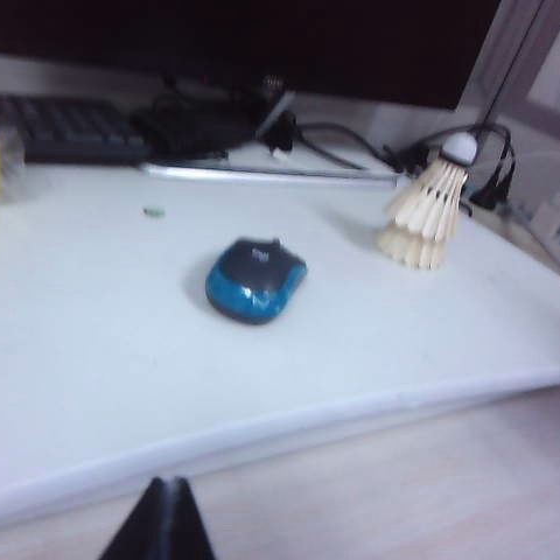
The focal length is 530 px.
Which way the mouse moves to reach the badminton ball, left or right in the image: right.
Since the keyboard at [62, 131] won't move, the mouse must go to the left in the image to meet it.
The vertical direction in the picture that takes the keyboard at [62, 131] to the mouse is down.
